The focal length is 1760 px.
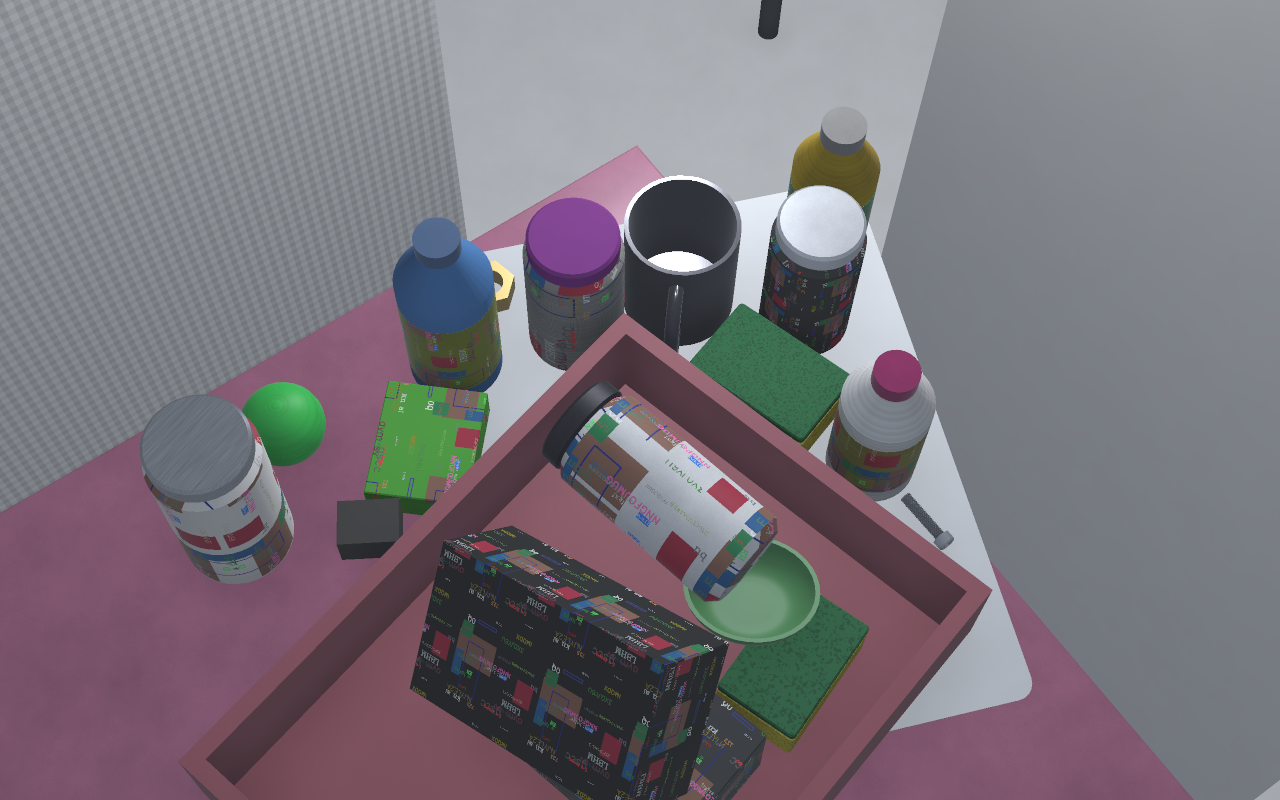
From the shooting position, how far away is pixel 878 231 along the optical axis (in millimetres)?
2275

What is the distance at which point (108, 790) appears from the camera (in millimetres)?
1098

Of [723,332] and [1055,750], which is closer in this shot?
[1055,750]

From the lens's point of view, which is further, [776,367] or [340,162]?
[340,162]

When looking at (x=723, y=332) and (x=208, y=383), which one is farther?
(x=208, y=383)

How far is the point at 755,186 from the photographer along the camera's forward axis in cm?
230.3

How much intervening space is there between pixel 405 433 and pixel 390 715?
18.9cm

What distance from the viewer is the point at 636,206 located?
1.19 meters

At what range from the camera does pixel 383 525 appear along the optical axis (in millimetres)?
1152

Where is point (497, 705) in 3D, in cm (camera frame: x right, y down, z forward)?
(-8.0, 17.2, 99.4)

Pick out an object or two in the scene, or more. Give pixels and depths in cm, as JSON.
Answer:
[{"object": "bowl", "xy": [763, 600], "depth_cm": 111.4}, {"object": "bottle", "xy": [881, 424], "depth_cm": 110.6}]

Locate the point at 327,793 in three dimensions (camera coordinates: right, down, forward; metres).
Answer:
(-0.194, 0.245, 1.095)

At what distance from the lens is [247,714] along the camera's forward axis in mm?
1044

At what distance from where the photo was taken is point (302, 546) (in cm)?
117.4

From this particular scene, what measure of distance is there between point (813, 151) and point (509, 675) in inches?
16.32

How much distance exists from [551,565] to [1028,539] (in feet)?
3.32

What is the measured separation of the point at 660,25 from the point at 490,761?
1515 mm

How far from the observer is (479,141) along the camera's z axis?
232.9cm
